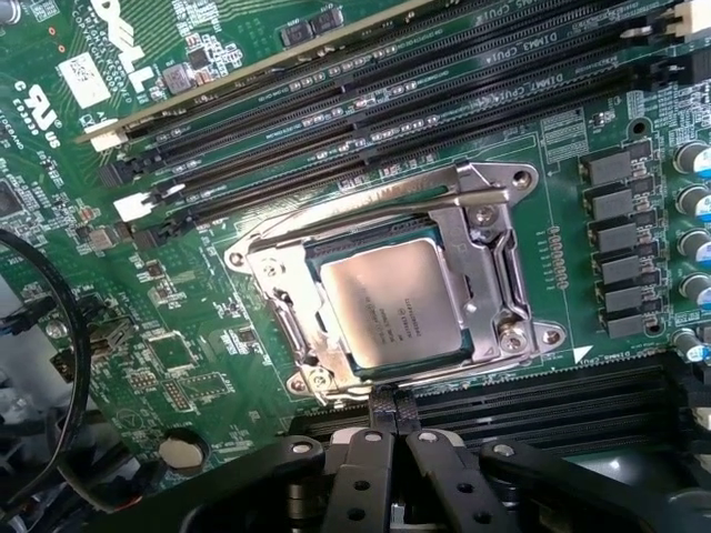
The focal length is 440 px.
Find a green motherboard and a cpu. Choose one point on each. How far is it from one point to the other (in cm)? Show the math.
Green motherboard: at (167, 289), depth ~ 16.0 cm
Cpu: at (394, 313), depth ~ 14.3 cm
Offset in the image plane ~ 8.2 cm
Depth offset = 16.0 - 14.3 = 1.7 cm
Straight-line distance = sqrt(offset in the image plane**2 + depth offset**2) = sqrt(8.2**2 + 1.7**2) = 8.4 cm
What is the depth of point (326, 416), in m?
0.175
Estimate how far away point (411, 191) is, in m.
0.131
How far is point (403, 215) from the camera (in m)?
0.132
